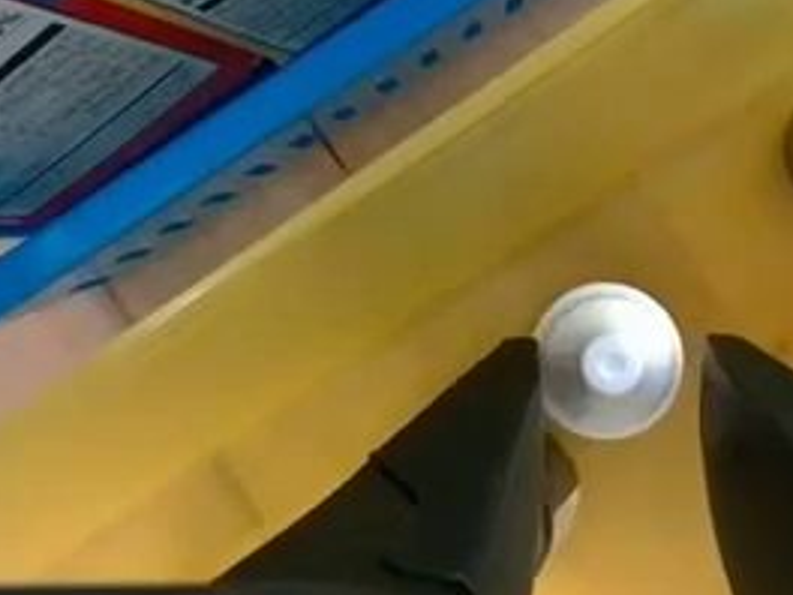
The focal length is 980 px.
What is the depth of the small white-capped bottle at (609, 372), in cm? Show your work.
Physical size ≈ 1.7 cm
Endpoints: (609, 283), (609, 440)
Apparent size = 440 − 283 = 157 px
Depth = focal length × physical size / apparent size = 980 × 1.7 / 157 = 10.6 cm
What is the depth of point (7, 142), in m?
0.113
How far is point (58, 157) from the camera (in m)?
0.124
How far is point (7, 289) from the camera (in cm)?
9.1
